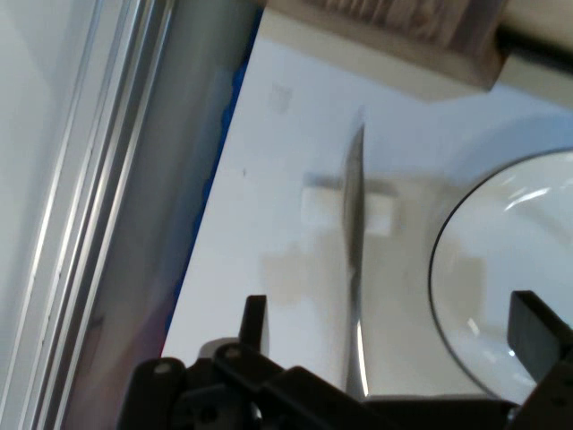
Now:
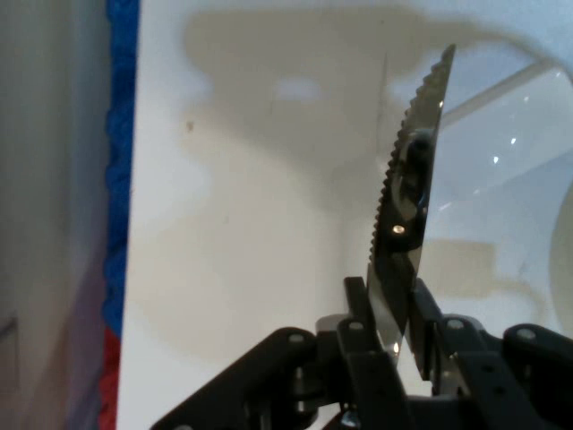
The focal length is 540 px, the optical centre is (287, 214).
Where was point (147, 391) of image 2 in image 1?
[186, 331]
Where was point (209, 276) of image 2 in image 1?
[237, 259]
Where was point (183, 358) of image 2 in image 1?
[211, 311]
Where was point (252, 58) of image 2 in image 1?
[280, 143]
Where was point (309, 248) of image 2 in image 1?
[293, 249]
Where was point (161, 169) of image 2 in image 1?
[224, 194]
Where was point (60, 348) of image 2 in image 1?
[124, 359]
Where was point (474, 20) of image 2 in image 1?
[386, 138]
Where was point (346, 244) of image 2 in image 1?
[313, 249]
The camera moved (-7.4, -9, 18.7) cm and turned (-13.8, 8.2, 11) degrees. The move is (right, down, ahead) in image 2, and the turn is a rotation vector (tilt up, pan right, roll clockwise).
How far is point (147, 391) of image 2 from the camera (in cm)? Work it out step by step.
Match in image 1: (186, 331)
Lens distortion: small
Corrected for the turn = (186, 331) rotated by (13.8, -8.2, -11) degrees = (120, 226)
Parallax in y = 226 − 391 = -165 px
Pixels from centre = 226 − 214 = 12 px
Depth = (focal length × move down − pixels from centre × move ahead) ÷ parallax = (540 × (-9) − 12 × 18.7) ÷ (-165) = (-4860 − 224.4) ÷ (-165) = -5084.4 ÷ (-165) = 30.8 cm
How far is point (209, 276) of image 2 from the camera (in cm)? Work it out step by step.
Match in image 1: (237, 259)
Lens distortion: small
Corrected for the turn = (237, 259) rotated by (13.8, -8.2, -11) degrees = (154, 145)
Parallax in y = 145 − 276 = -131 px
Pixels from centre = 145 − 214 = -69 px
Depth = (focal length × move down − pixels from centre × move ahead) ÷ parallax = (540 × (-9) − (-69) × 18.7) ÷ (-131) = (-4860 − (-1290.3)) ÷ (-131) = -3569.7 ÷ (-131) = 27.2 cm
